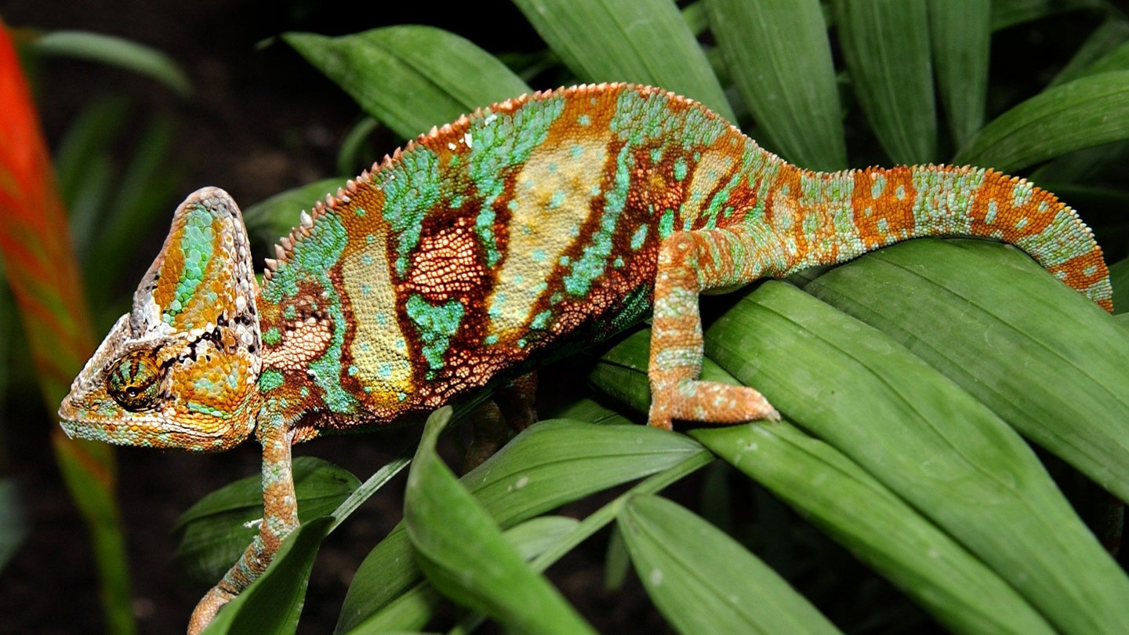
closest between the spot at 524,276 and the long narrow leaf at 526,491 = the long narrow leaf at 526,491
3D dist the long narrow leaf at 526,491 to the spot at 496,428 = 0.136 m
the spot at 750,459 depth from viewpoint = 0.318 m
direct distance the spot at 839,501–the spot at 750,459 = 0.027 m
